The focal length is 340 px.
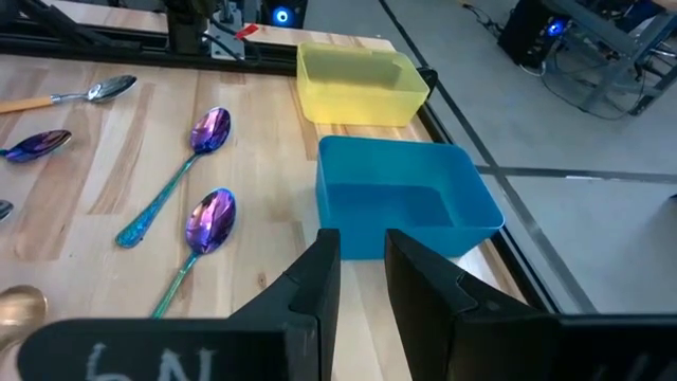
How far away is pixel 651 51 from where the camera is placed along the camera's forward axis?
8.625 ft

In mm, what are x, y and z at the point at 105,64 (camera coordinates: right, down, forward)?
(-338, -179, 498)

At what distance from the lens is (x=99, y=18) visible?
58.2cm

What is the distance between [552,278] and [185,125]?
65.35 inches

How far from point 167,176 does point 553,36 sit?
11.441 feet

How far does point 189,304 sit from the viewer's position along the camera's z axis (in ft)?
0.962

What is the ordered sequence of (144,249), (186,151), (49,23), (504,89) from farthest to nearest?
(504,89) > (49,23) > (186,151) > (144,249)

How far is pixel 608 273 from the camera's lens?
161.3 centimetres

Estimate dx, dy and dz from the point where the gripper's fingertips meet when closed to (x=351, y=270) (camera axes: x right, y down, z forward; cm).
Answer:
(0.5, 6.6, 24.2)

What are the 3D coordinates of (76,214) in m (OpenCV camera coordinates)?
(-0.249, 0.026, 0.327)

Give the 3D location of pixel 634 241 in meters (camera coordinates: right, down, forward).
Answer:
(1.576, 0.291, 1.803)

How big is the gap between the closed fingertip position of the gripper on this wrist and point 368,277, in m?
0.251

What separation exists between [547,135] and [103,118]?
2627 mm

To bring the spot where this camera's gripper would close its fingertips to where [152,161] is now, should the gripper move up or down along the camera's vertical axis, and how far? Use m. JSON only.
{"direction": "up", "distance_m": 0.048}

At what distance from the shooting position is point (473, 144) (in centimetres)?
210.3

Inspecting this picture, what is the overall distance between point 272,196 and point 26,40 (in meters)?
0.420

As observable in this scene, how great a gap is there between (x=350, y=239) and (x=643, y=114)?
3.769m

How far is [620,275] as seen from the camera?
5.310ft

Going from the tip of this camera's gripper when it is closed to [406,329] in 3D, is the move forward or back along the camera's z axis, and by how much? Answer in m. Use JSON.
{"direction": "back", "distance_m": 0.021}

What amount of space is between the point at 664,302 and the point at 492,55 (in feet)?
7.701

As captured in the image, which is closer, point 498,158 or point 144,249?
point 144,249

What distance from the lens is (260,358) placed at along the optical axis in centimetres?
3.5

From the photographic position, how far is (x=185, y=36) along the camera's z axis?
50.4 cm

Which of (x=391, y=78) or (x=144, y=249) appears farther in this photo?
(x=391, y=78)

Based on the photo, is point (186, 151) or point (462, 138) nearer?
point (186, 151)

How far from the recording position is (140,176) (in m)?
0.373

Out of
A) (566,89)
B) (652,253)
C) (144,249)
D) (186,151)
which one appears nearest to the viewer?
(144,249)
